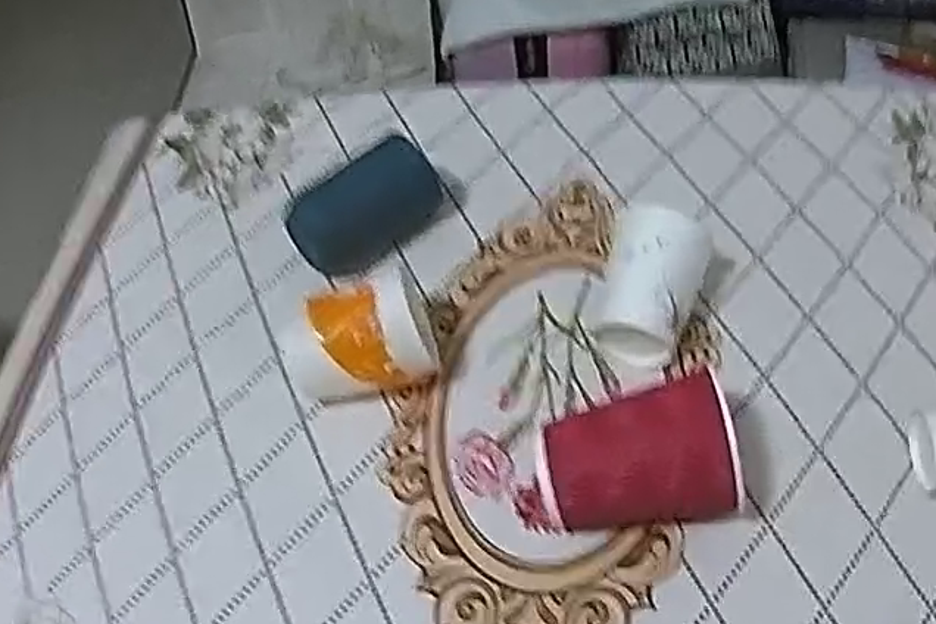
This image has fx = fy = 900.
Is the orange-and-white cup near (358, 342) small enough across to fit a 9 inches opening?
yes
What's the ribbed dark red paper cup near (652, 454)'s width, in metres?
About 0.071 metres, judging by the image.
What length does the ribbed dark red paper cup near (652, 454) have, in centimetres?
close to 11.0 centimetres
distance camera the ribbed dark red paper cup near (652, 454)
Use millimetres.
482 millimetres, roughly.
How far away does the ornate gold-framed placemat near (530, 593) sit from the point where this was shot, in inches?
Close to 20.4 inches.
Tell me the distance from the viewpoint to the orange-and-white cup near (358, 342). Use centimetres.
It's roughly 54.8 centimetres from the lens.
